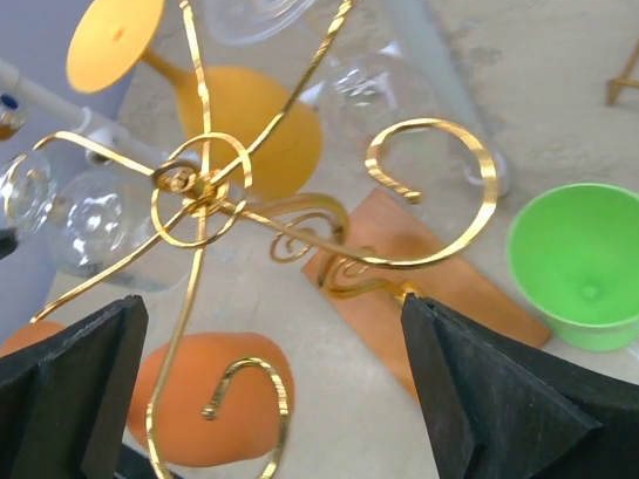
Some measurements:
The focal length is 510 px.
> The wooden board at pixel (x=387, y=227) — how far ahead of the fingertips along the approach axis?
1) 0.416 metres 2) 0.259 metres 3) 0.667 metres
2
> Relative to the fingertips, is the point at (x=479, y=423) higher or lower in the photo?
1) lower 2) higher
1
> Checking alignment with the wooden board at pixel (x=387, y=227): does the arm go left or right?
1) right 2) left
1
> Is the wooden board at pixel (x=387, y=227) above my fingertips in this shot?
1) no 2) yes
2
